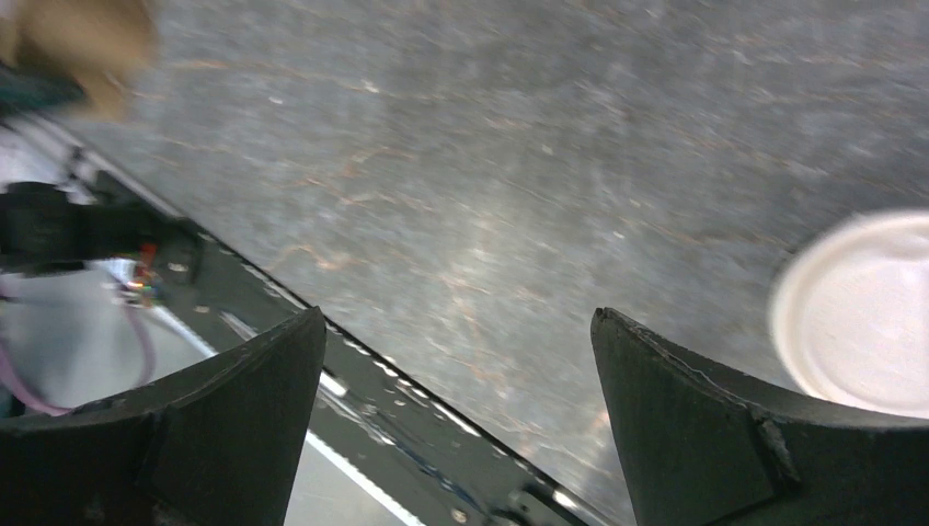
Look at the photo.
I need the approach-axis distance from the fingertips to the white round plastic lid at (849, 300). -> That'd be 2.7 centimetres.
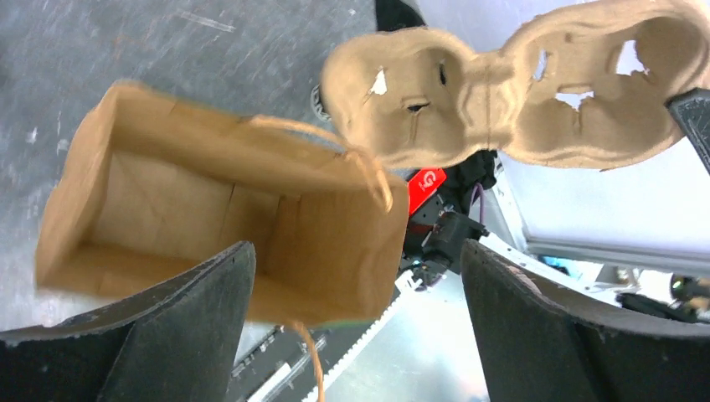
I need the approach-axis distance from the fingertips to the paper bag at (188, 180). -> That'd be 22.6 centimetres.
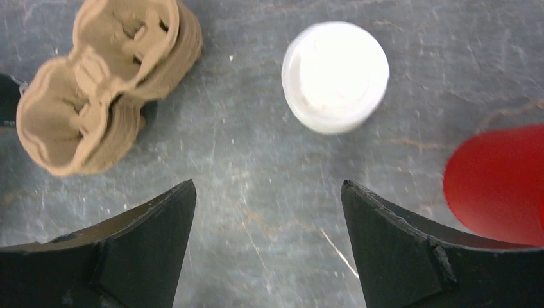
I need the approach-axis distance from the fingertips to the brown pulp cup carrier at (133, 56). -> That'd be 18.9 centimetres.
